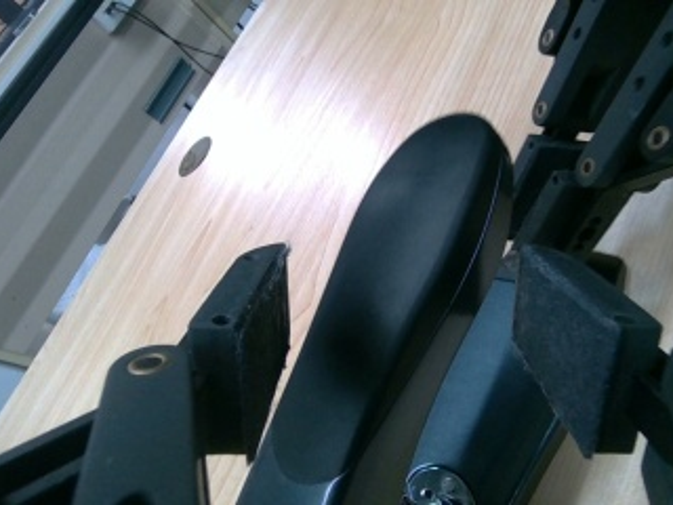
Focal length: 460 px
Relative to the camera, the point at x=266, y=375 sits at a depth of eighty-seven millimetres.
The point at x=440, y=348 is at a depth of eighty-seven millimetres.
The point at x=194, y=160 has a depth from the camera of four hundred seventy-three millimetres.
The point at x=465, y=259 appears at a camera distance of eighty-four millimetres.
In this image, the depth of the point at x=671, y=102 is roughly one hundred one millimetres.
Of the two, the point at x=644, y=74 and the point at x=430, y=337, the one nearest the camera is the point at x=430, y=337.
